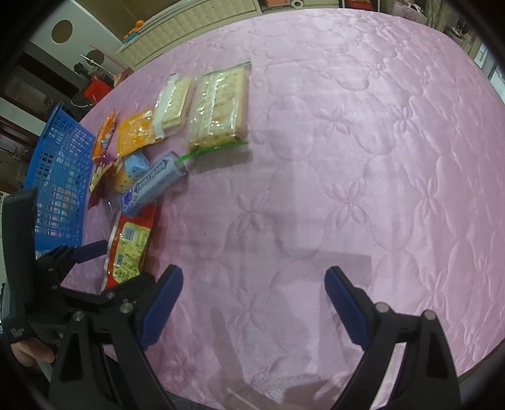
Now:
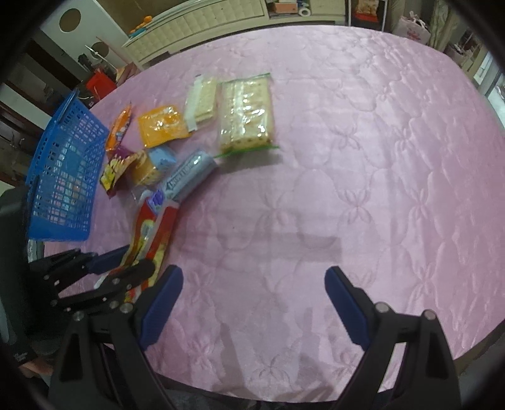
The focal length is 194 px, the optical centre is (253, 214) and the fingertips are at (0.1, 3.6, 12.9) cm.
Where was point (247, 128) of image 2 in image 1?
[215, 124]
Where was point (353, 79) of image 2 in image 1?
[341, 58]
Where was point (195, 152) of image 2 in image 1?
[166, 155]
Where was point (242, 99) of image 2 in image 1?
[214, 93]
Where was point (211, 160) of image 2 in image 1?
[179, 162]
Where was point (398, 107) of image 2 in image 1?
[395, 84]
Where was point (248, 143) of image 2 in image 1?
[215, 140]
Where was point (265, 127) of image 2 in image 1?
[234, 121]
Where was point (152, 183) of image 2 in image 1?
[126, 191]
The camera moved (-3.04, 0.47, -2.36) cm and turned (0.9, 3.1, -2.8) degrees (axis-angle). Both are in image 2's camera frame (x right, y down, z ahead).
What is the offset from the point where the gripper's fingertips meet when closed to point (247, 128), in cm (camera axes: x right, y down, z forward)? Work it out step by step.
Match in image 1: (215, 124)
Lens distortion: small
Without the rotation = (215, 124) rotated by (-0.9, -3.1, 2.8) degrees = (209, 125)
Parallax in x = 209 − 247 = -38 px
Pixels from centre = 209 − 253 = -44 px
Depth = (focal length × move right − pixels from centre × move ahead) ÷ parallax = (194 × (-3.04) − (-44) × (-2.36)) ÷ (-38) = (-589.76 − 103.84) ÷ (-38) = -693.6 ÷ (-38) = 18.3 cm
Right of the camera ≈ -0.7 cm
Down from the camera ≈ -8.7 cm
From the fingertips = (right, down, depth) − fingertips = (-0.7, -8.7, 18.3) − (0.1, 3.6, 12.9) = (-0.8, -12.3, 5.4) cm
Would closing now pinch that exact spot? no
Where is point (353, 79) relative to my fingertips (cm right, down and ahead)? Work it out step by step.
Match in image 1: (341, 58)
Lens distortion: too large to triangulate
Depth by eye ≈ 18.4 cm
Right of the camera ≈ 13.1 cm
Down from the camera ≈ -17.8 cm
From the fingertips = (right, down, depth) − fingertips = (13.1, -17.8, 18.4) − (0.1, 3.6, 12.9) = (13.0, -21.4, 5.5) cm
Would closing now pinch that exact spot? no
